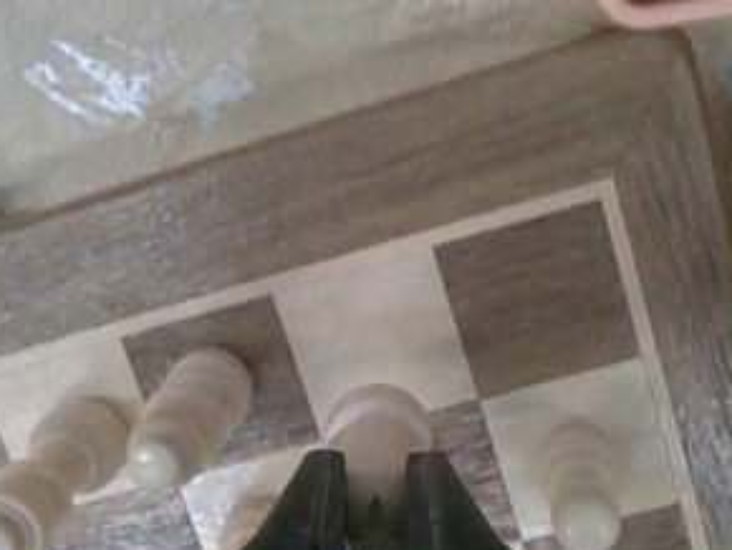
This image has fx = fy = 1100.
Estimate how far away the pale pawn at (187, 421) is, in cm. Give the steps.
Real span ≈ 1.3 cm
Opposite edges: (153, 398), (220, 443)
Apparent span = √((220 − 153)² + (443 − 398)²) = 81 px
Distance = focal length × real span / apparent span = 1100 × 1.3 / 81 = 17.7 cm
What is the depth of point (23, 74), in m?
0.218
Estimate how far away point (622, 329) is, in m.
0.198
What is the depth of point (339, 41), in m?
0.212
